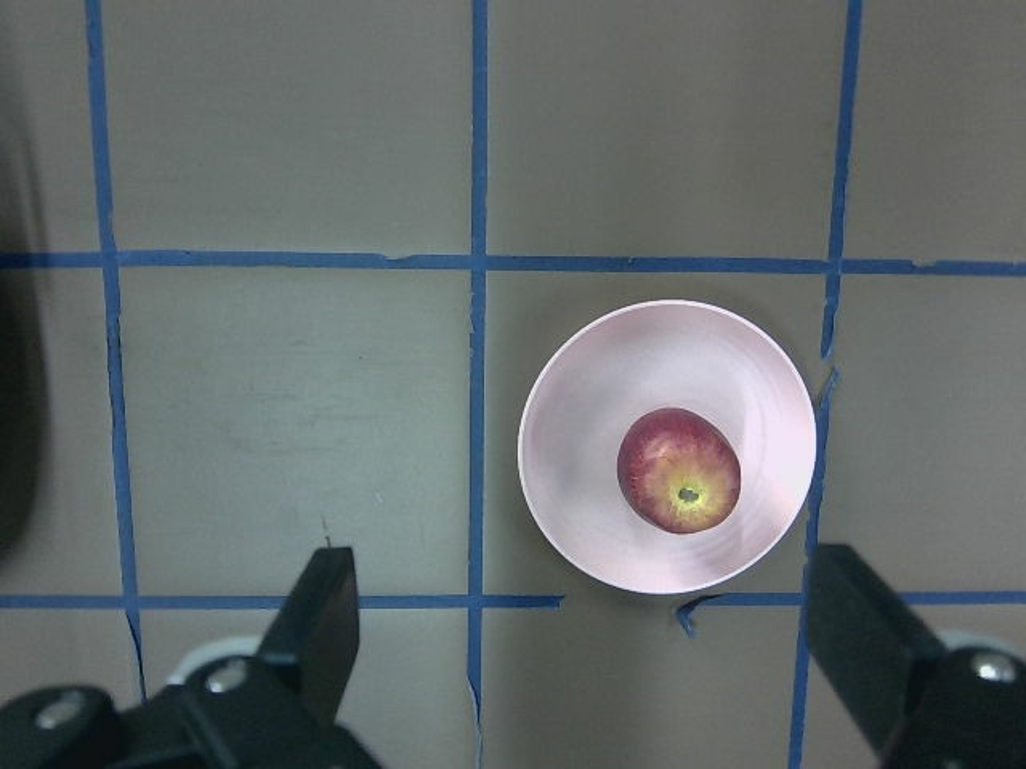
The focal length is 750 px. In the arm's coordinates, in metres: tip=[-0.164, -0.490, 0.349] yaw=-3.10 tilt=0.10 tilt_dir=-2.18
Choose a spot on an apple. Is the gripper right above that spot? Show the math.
Apple: at (678, 468)
Spot straight below the gripper: (523, 375)
Error right in the picture ~ 0.087 m
Error up in the picture ~ -0.049 m
Picture right, in the arm's axes = (cos(yaw), sin(yaw)) = (cos(-3.10), sin(-3.10)) = (-0.999, -0.042)
Picture up, in the arm's axes = (-sin(yaw), cos(yaw)) = (0.042, -0.999)
Move = error right * picture right + error up * picture up = 0.087 * (-0.999, -0.042) + (-0.049) * (0.042, -0.999) = (-0.089, 0.045) m
Goal = tip + move = (-0.164, -0.490) + (-0.089, 0.045) = (-0.253, -0.445) m
Length of the move = sqrt((-0.089)**2 + 0.045**2) = 0.100 m
Lined up (within 0.02 m)? 0.100 >= 0.02, so no
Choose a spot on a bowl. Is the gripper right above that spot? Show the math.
Bowl: at (682, 353)
Spot straight below the gripper: (523, 375)
Error right in the picture ~ 0.105 m
Error up in the picture ~ 0.013 m
Picture right, in the arm's axes = (cos(yaw), sin(yaw)) = (cos(-3.10), sin(-3.10)) = (-0.999, -0.042)
Picture up, in the arm's axes = (-sin(yaw), cos(yaw)) = (0.042, -0.999)
Move = error right * picture right + error up * picture up = 0.105 * (-0.999, -0.042) + 0.013 * (0.042, -0.999) = (-0.104, -0.017) m
Goal = tip + move = (-0.164, -0.490) + (-0.104, -0.017) = (-0.268, -0.507) m
Length of the move = sqrt((-0.104)**2 + (-0.017)**2) = 0.105 m
Lined up (within 0.02 m)? 0.105 >= 0.02, so no
